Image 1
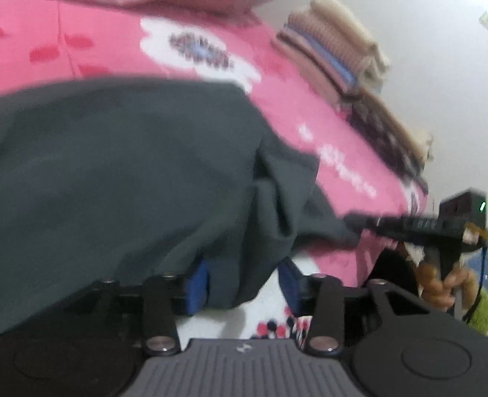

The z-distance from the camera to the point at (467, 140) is 105.3 cm.
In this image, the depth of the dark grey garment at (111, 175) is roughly 18.9 cm.
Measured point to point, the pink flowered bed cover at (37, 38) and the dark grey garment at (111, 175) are 27.7 cm apart.
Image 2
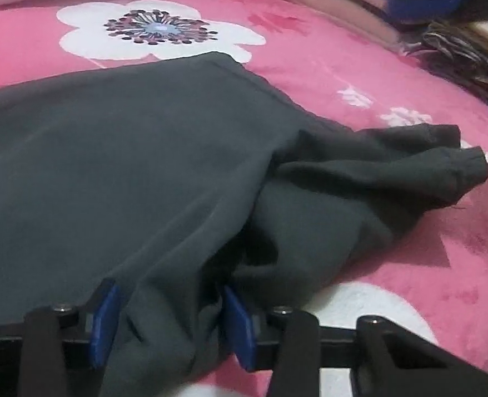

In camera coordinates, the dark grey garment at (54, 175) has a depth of 19.9 cm.
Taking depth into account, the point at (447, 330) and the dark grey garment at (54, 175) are 22.2 cm apart.
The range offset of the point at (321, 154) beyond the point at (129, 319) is 7.6 cm.
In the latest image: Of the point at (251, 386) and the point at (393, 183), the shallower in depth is the point at (251, 386).
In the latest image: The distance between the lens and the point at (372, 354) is 8.1 cm.
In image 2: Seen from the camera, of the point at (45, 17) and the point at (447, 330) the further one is the point at (45, 17).
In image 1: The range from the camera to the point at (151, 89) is 26.9 cm.
